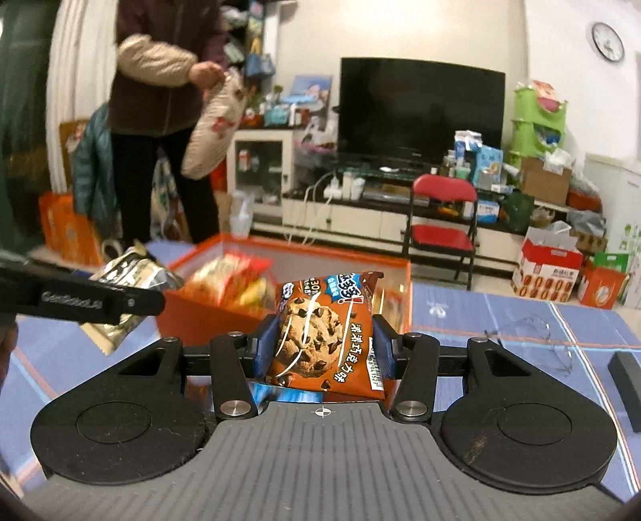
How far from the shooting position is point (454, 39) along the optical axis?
5.048 feet

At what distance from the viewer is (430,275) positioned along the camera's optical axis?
142.6 centimetres

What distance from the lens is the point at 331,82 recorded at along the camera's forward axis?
193.1 centimetres

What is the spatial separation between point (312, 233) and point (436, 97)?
1.08m

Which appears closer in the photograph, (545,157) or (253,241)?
(253,241)

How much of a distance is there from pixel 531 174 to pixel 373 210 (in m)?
0.91

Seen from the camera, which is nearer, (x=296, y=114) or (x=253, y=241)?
(x=253, y=241)

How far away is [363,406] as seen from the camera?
6.0 centimetres

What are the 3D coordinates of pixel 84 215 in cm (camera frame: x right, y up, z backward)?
(-124.4, 18.4, -114.2)

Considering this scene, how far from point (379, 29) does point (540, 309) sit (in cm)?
208.4

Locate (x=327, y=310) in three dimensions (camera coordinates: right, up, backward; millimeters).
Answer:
(0, -27, -137)

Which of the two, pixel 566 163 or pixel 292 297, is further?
pixel 566 163

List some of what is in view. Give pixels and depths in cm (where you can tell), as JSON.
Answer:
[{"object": "open box", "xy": [200, 309], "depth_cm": 27.3}, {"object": "blue packet", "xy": [281, 395]}, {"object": "brown chocolate-chip cookie packet", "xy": [325, 341], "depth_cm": 12.6}]

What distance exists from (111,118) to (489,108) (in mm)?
1791

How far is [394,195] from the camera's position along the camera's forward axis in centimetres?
156.5

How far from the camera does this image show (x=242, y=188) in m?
1.89

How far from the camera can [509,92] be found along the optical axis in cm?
156.1

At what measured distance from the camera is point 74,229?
1.20 meters
